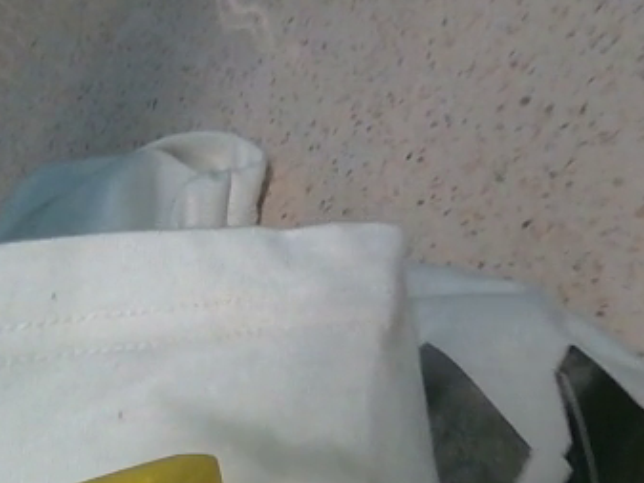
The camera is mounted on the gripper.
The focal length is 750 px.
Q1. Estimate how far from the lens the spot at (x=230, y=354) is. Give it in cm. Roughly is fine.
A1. 13 cm

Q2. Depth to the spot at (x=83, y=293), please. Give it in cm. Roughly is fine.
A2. 13 cm

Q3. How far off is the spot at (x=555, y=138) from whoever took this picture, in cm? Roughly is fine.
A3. 22 cm

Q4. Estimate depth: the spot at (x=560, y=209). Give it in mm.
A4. 207 mm

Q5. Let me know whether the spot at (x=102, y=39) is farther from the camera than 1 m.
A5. No

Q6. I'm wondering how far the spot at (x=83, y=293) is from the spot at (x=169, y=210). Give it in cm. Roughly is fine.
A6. 17 cm

